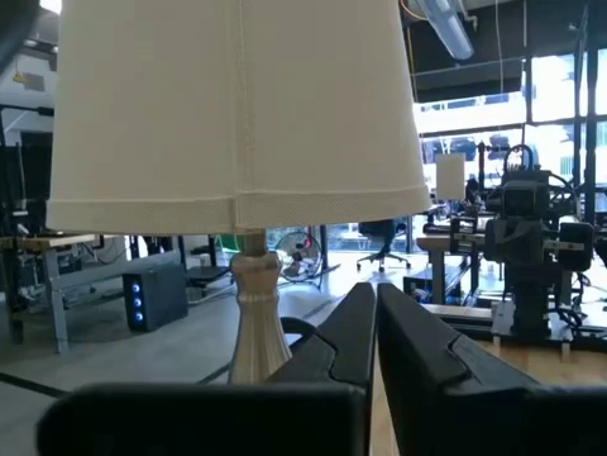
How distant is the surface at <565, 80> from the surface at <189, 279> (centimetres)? 423.9 centimetres.
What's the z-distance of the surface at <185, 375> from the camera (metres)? 2.651 metres.
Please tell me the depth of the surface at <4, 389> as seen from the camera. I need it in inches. 103.2 inches.
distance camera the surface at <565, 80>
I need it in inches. 144.2 inches.
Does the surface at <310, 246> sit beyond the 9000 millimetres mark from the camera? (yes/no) No.
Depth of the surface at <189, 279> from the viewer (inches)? 175.2 inches.
